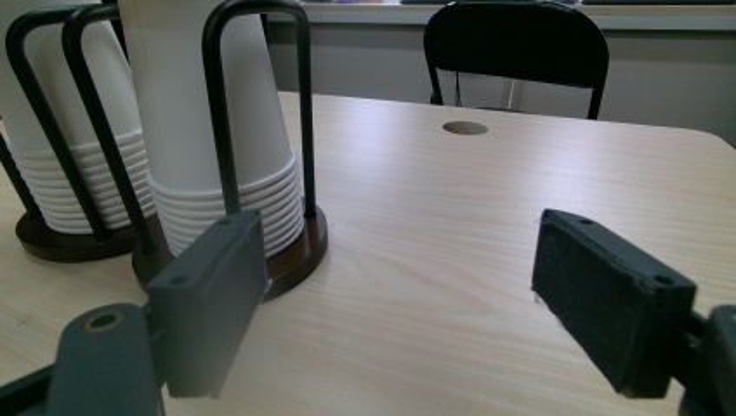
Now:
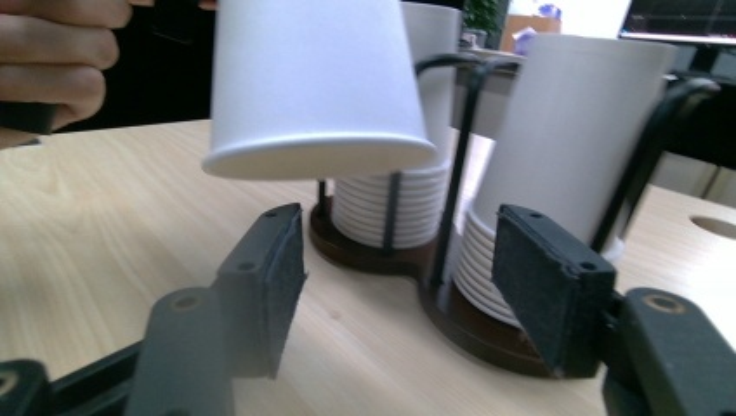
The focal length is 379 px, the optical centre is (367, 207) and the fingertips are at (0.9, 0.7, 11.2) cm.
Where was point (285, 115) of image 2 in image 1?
out of view
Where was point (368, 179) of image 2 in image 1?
[37, 163]
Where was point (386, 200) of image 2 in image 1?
[67, 181]
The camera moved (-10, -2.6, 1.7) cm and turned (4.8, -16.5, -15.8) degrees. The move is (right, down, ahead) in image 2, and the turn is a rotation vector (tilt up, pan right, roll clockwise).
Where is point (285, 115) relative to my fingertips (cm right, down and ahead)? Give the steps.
Same point in image 1: out of view, so can't triangulate
Depth by eye ≈ 9.5 cm
Right of the camera = (x - centre x) × depth / focal length = (285 - 367) × 9.5 / 379 = -2.1 cm
Down from the camera = (y - centre y) × depth / focal length = (115 - 207) × 9.5 / 379 = -2.3 cm
Offset = (right, down, depth) - fingertips = (-2.1, -2.3, 9.5) - (0.9, 0.7, 11.2) = (-3.0, -3.0, -1.7) cm
Between the fingers? no
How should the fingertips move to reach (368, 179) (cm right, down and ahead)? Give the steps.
Same point in image 1: (37, 163)
Lens distortion: small
Without the rotation = (37, 163) rotated by (-4.8, 16.5, 15.8) degrees = (211, 140)
Parallax in x = 211 - 368 = -157 px
Pixels from centre = 211 - 367 = -156 px
Depth = (focal length × move right - pixels from centre × move ahead) / parallax = (379 × (-10) - (-156) × 1.7) / (-157) = (-3790 - (-265.2)) / (-157) = -3524.8 / (-157) = 22.5 cm
Right of the camera = (x - centre x) × depth / focal length = (368 - 367) × 22.5 / 379 = 0.1 cm
Down from the camera = (y - centre y) × depth / focal length = (179 - 207) × 22.5 / 379 = -1.7 cm
Offset = (right, down, depth) - fingertips = (0.1, -1.7, 22.5) - (0.9, 0.7, 11.2) = (-0.8, -2.4, 11.3) cm
Between the fingers? no
